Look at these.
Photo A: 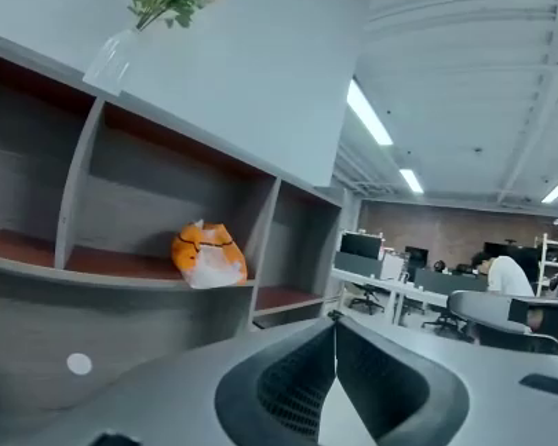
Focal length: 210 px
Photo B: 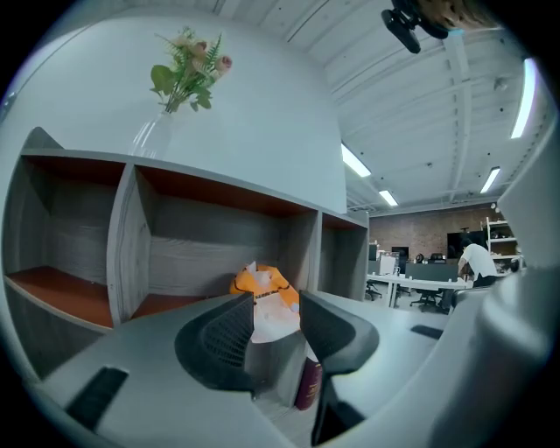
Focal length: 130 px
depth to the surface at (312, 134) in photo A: 0.657 metres
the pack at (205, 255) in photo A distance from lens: 0.319 metres
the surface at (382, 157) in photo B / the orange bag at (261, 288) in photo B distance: 3.113 metres
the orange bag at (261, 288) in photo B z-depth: 0.177 metres
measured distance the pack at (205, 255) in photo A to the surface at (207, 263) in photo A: 0.012 metres
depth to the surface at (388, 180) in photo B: 2.751 metres
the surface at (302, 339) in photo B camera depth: 0.225 metres
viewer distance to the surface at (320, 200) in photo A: 0.553 metres
